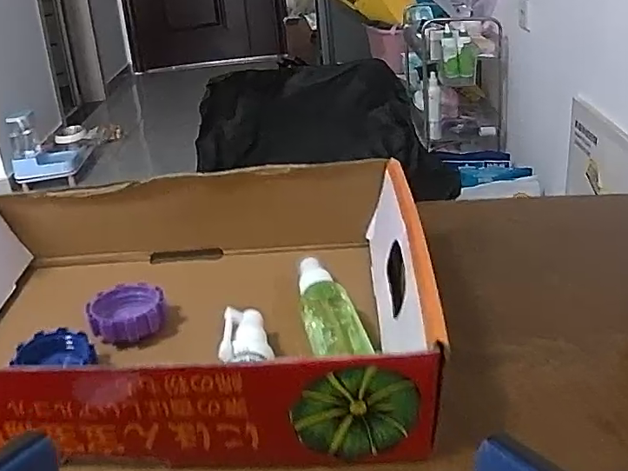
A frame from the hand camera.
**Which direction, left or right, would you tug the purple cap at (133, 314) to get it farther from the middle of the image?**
left

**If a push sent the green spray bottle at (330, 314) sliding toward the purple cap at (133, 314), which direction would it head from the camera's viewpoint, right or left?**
left

